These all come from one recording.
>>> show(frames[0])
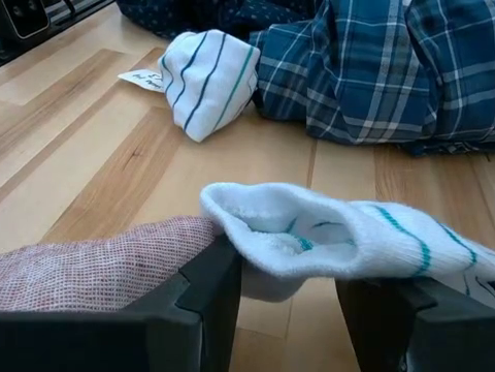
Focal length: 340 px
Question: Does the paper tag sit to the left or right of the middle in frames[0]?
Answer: Left

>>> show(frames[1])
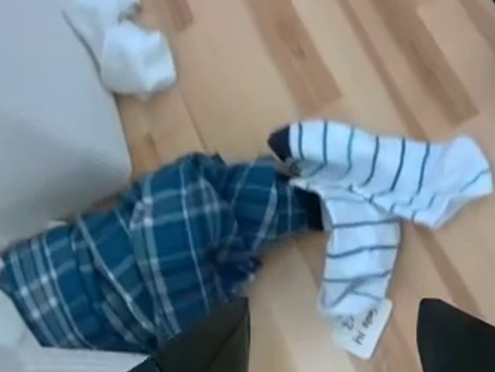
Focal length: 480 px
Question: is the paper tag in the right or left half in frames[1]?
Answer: Right

